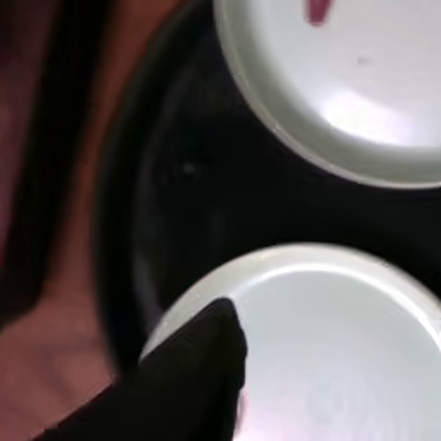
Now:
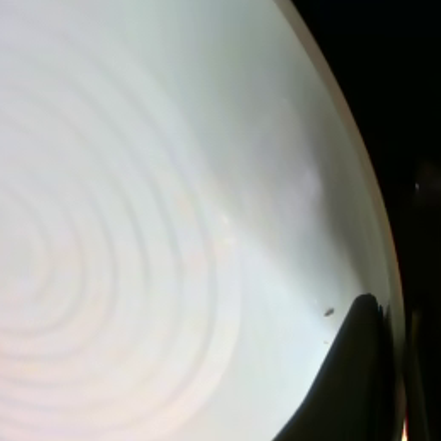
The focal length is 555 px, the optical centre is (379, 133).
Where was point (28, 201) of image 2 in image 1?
[389, 96]
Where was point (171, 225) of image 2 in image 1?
out of view
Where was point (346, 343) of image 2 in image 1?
on the gripper
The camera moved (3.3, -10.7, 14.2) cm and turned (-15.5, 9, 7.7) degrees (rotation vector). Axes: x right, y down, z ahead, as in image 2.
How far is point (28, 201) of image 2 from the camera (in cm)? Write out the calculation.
Match in image 1: (389, 96)
Lens distortion: too large to triangulate
Depth by eye ≈ 12.3 cm
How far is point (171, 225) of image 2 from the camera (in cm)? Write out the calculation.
Match in image 1: out of view, so can't triangulate
Depth by eye ≈ 12.0 cm
